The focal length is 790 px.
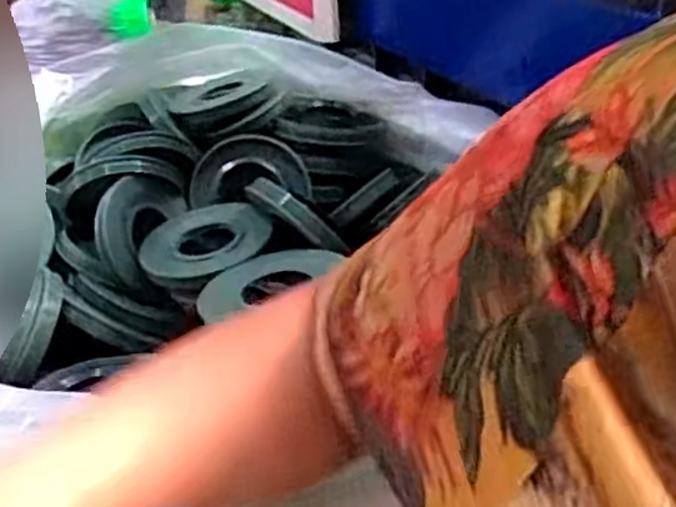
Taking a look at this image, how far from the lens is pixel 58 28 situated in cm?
230.1

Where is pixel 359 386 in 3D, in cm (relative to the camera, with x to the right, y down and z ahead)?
(0.6, 5.0, 30.4)

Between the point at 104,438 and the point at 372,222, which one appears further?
the point at 372,222

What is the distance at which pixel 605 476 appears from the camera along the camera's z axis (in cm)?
16.5

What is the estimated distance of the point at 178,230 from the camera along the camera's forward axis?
77.5 centimetres

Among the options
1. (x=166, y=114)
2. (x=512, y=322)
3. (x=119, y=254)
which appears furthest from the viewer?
(x=166, y=114)

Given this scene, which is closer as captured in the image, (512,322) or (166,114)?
(512,322)

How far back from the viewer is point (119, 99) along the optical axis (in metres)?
0.97

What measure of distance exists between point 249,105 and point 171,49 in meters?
0.16

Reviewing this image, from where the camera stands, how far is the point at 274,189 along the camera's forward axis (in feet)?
2.39

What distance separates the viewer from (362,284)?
300 millimetres

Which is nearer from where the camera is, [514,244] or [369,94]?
[514,244]

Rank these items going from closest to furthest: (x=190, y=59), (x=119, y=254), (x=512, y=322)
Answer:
(x=512, y=322) < (x=119, y=254) < (x=190, y=59)

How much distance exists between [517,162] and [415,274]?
2.55 inches

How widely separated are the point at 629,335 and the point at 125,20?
2.54 meters

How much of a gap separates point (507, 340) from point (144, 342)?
552 millimetres

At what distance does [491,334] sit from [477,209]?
34 millimetres

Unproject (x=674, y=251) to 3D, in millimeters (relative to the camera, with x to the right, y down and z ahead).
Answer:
(63, -1, 165)

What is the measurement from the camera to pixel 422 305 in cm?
25.8

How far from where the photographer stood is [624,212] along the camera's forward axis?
17.6 cm

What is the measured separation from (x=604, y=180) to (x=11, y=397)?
43.5 centimetres

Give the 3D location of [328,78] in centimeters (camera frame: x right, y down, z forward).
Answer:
(-1.6, -20.7, 94.2)

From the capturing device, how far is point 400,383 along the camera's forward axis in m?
0.28
